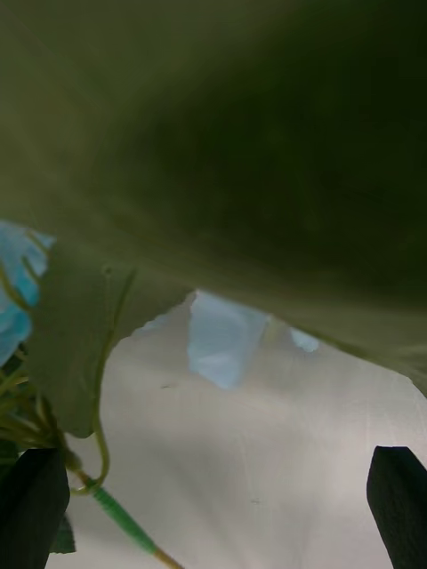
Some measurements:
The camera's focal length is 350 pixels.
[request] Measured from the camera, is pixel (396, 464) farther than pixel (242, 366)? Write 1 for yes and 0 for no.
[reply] 0
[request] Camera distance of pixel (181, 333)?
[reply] ~15.3 cm
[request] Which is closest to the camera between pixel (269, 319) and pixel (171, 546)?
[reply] Pixel (269, 319)
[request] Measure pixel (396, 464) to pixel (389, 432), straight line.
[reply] ~5.7 cm
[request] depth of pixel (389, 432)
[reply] ~13.6 cm
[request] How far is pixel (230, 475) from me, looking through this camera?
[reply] ~15.6 cm
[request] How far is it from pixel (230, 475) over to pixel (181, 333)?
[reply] ~6.8 cm
